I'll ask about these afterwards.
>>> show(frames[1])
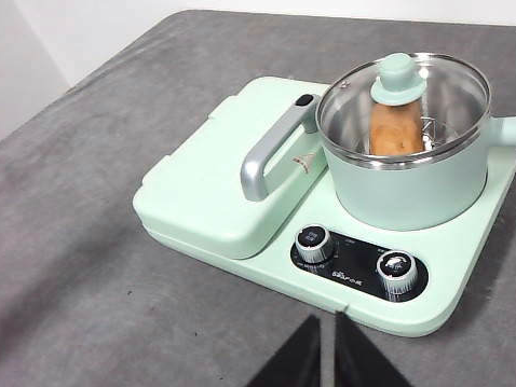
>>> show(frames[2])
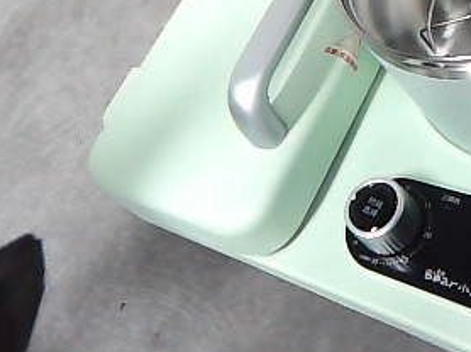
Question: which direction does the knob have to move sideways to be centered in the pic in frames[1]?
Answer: left

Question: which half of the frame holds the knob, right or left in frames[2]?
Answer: right

